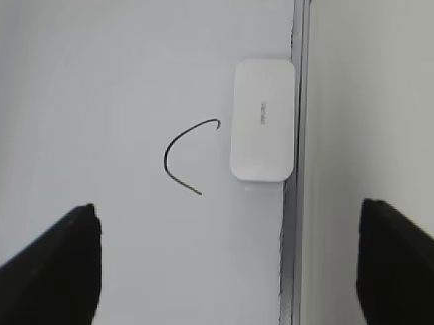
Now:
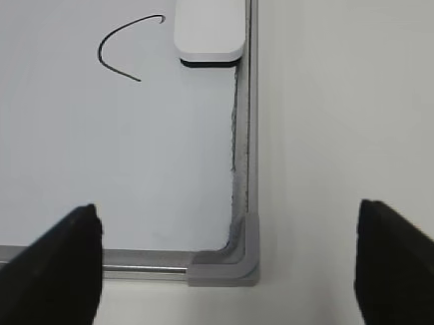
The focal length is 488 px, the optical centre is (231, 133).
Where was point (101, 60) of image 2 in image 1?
[166, 170]
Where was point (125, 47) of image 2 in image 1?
[187, 156]
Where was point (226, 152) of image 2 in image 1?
[275, 274]
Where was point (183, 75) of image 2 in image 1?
[237, 190]
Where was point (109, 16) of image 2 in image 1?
[171, 119]
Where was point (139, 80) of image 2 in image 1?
[199, 194]
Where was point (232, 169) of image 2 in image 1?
[280, 293]
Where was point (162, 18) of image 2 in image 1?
[218, 123]
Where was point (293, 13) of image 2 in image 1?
[339, 115]
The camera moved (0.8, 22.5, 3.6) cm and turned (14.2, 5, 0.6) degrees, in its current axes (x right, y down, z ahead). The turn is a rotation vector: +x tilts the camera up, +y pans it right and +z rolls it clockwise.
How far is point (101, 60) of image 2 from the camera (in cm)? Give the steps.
Match in image 1: (166, 170)
Lens distortion: small
Corrected for the turn = (166, 170) rotated by (-14.2, -5, -0.6) degrees = (118, 299)
Parallax in y = 299 - 60 = 239 px
Pixels from centre = 299 - 133 = 166 px
Depth = (focal length * move down - pixels from centre * move ahead) / parallax = (488 * 22.5 - 166 * 3.6) / 239 = (10980 - 597.6) / 239 = 10382.4 / 239 = 43.4 cm
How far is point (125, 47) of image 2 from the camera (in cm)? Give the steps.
Match in image 1: (187, 156)
Lens distortion: small
Corrected for the turn = (187, 156) rotated by (-14.2, -5, -0.6) degrees = (141, 283)
Parallax in y = 283 - 47 = 236 px
Pixels from centre = 283 - 133 = 150 px
Depth = (focal length * move down - pixels from centre * move ahead) / parallax = (488 * 22.5 - 150 * 3.6) / 236 = (10980 - 540) / 236 = 10440 / 236 = 44.2 cm
